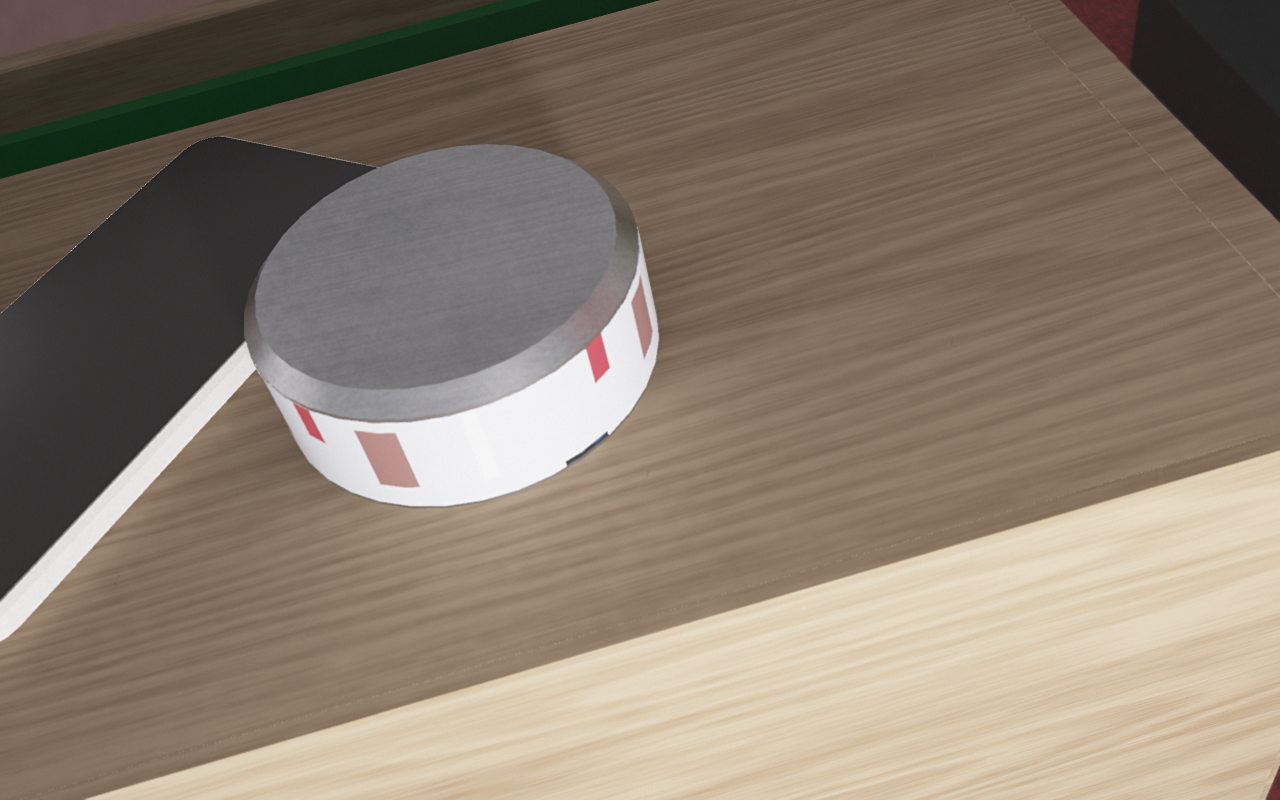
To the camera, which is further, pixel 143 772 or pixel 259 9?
pixel 259 9

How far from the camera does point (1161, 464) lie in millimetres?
239

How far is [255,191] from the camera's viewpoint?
1.109 ft

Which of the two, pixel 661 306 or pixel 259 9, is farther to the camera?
pixel 259 9

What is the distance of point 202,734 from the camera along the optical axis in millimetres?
233

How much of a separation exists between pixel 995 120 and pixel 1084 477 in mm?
117

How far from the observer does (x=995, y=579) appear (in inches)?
9.65

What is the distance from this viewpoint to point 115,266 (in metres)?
0.33

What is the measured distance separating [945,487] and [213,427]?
0.538 ft

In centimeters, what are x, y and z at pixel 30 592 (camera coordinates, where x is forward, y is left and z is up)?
(25.7, 12.4, -3.9)

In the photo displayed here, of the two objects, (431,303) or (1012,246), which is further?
(1012,246)

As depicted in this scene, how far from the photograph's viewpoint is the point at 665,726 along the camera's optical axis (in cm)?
25.5

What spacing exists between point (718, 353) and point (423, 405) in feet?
0.24

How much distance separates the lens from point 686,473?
25.7 cm

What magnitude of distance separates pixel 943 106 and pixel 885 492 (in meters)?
0.13

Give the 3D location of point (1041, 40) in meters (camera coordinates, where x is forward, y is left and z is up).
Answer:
(0.340, -0.108, 0.097)

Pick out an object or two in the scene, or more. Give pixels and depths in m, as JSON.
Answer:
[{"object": "can", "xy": [456, 325], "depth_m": 0.246}]

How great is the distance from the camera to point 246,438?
0.935 ft
